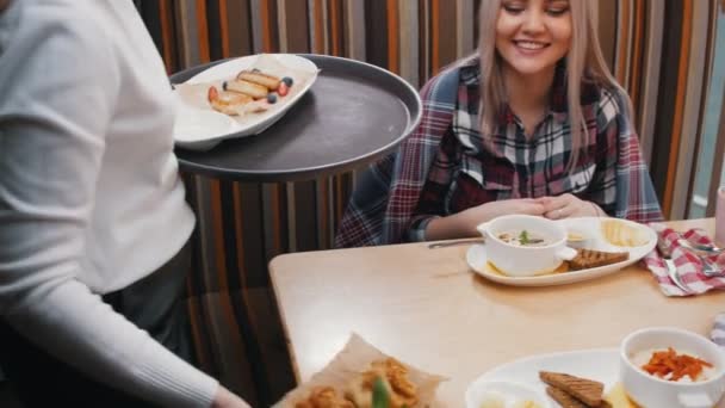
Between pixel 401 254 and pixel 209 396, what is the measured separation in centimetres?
57

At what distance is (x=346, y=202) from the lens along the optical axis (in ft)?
6.93

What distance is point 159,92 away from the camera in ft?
3.09

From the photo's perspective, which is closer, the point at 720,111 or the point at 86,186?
the point at 86,186

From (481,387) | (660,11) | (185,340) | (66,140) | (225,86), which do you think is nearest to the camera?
(66,140)

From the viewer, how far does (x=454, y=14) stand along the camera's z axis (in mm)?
2014

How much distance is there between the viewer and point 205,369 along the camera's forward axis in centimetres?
188

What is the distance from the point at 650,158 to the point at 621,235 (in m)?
0.91

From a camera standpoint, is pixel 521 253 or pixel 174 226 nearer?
pixel 174 226

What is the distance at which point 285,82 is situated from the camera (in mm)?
1490

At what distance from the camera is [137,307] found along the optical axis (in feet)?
3.34

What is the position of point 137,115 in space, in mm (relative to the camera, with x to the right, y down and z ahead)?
(-248, -98, 907)

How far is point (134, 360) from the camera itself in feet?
2.77

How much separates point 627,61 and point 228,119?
122cm

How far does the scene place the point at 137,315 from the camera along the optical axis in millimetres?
1032

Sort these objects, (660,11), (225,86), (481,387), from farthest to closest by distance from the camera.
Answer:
(660,11) → (225,86) → (481,387)

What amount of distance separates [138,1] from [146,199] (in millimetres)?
980

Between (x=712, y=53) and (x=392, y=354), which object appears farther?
(x=712, y=53)

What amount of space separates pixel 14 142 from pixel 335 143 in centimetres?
61

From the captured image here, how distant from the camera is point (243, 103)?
4.67 ft

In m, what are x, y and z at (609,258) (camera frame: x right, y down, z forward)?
(0.40, 0.09, 1.32)

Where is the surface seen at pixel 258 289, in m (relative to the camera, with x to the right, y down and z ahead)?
(-0.27, 0.22, 2.10)

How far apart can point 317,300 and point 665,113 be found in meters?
1.35
